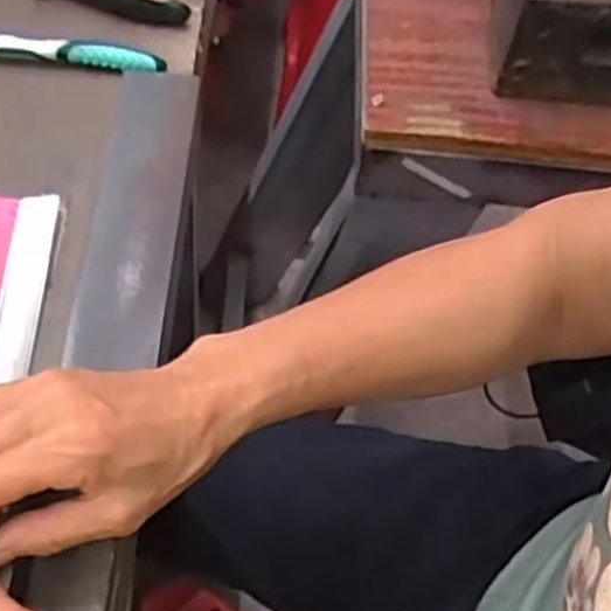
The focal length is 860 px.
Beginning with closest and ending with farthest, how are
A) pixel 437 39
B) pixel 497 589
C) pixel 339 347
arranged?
pixel 339 347 < pixel 497 589 < pixel 437 39

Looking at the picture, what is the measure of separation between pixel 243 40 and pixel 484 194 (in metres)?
1.124

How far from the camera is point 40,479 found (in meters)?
0.321

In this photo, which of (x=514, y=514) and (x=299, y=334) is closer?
(x=299, y=334)

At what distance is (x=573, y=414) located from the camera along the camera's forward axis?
2.640 ft

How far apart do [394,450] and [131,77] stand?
0.305m

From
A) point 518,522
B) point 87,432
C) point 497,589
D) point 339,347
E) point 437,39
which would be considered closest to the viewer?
point 87,432

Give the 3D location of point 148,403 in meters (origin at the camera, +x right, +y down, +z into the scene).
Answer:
(-0.065, 0.041, 0.351)

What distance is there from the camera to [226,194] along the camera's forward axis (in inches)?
56.95

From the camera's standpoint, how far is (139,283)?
0.478 meters

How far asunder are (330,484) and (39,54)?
340mm

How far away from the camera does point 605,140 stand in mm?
639

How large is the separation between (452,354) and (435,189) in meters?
0.266

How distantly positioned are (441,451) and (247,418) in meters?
0.259

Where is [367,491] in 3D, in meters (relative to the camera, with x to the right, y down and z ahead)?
(0.041, 0.125, 0.567)

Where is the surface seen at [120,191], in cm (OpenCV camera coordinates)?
(-11.0, -6.6, 51.6)

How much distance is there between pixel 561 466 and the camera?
58.9 cm

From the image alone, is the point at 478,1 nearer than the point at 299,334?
No

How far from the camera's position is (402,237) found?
709 mm

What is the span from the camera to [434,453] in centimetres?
59.7

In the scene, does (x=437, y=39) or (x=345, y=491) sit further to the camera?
(x=437, y=39)

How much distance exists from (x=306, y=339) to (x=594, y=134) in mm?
342

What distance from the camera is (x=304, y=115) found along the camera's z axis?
3.160ft
